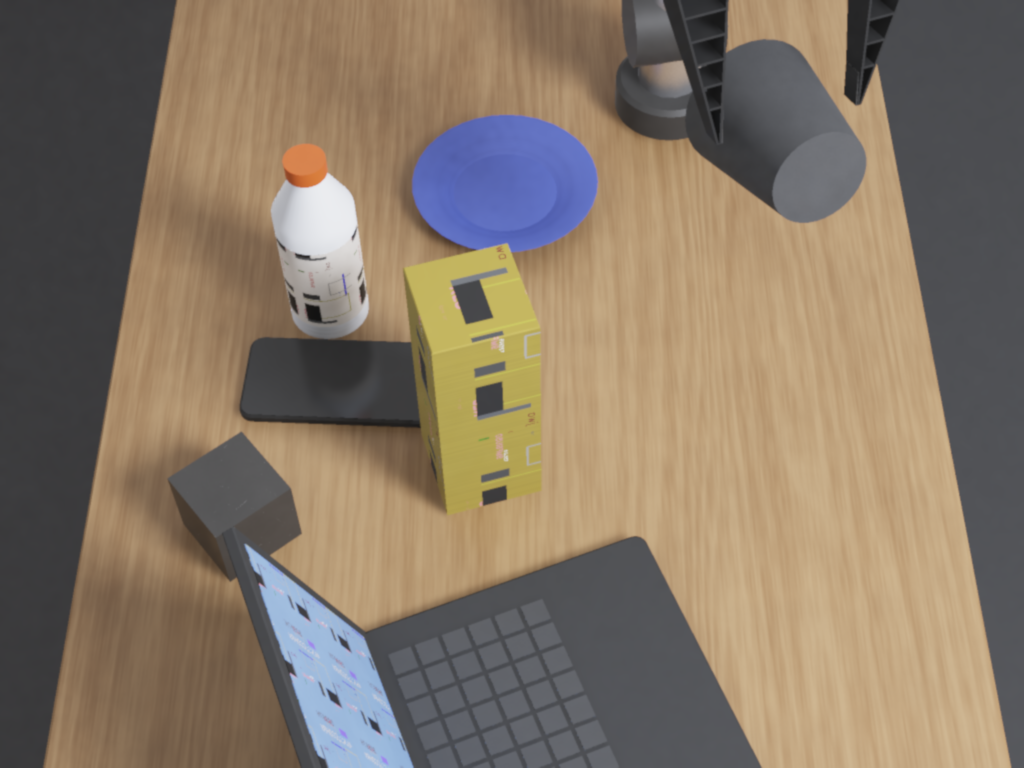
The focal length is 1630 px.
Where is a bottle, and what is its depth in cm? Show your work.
Position in the image: (319, 247)
Edges: (278, 249), (358, 233)
Size in the image = sqrt((358 - 278)**2 + (249 - 233)**2) = 82 px
True size ~ 5.9 cm
Distance from the camera = focal length * true size / size in the image = 1630 * 5.9 / 82 = 117.3 cm
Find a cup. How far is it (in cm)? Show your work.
Position in the image: (781, 133)
Edges: (725, 81), (854, 193)
Size in the image = sqrt((854 - 725)**2 + (193 - 81)**2) = 171 px
True size ~ 10.6 cm
Distance from the camera = focal length * true size / size in the image = 1630 * 10.6 / 171 = 101.0 cm
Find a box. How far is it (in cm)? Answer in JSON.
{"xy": [476, 376], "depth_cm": 103.7}
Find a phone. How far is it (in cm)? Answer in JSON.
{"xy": [330, 382], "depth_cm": 122.2}
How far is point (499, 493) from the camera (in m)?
1.158
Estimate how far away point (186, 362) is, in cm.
124.6
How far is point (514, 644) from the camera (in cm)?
108.8
